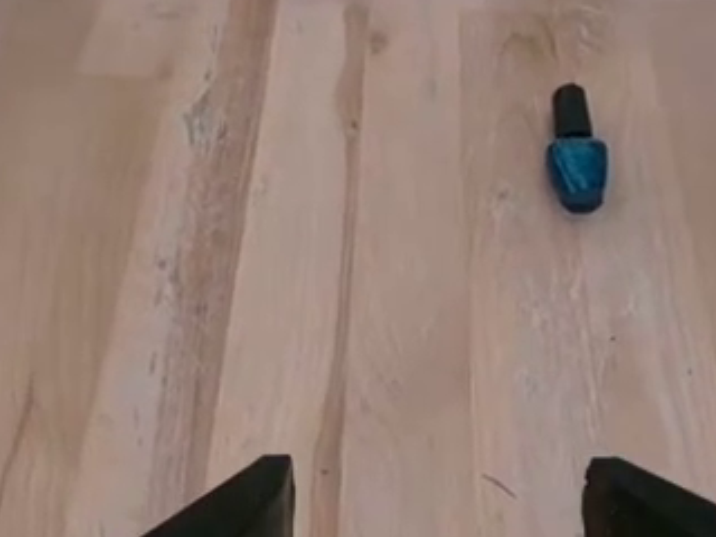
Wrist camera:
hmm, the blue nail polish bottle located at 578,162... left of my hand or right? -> right
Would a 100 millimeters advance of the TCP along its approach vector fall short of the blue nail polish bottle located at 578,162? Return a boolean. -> true
